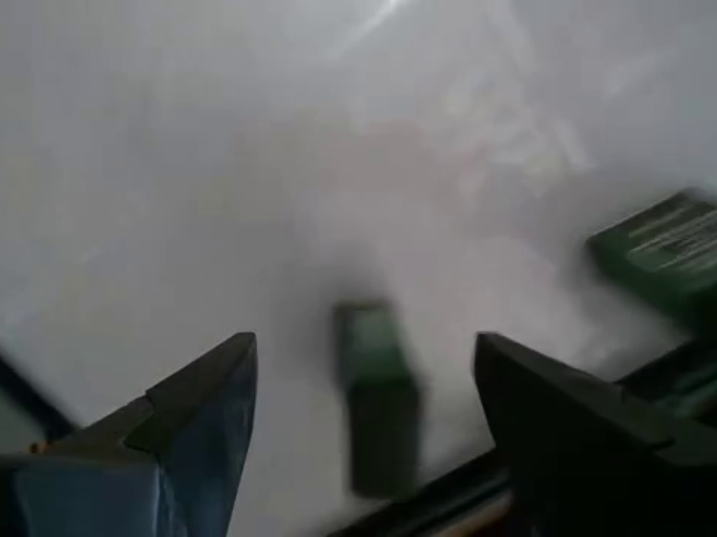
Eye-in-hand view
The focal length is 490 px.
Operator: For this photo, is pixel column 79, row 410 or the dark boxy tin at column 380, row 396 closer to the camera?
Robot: Going with the dark boxy tin at column 380, row 396.
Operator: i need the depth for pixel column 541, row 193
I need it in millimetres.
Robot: The depth is 250 mm.
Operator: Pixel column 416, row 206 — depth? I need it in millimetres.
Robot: I'd estimate 247 mm.
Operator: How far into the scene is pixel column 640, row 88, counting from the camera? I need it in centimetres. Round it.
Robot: Its depth is about 24 cm.
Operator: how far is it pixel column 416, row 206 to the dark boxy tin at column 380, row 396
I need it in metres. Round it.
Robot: Roughly 0.10 m.
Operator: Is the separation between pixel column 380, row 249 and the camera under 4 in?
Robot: nope
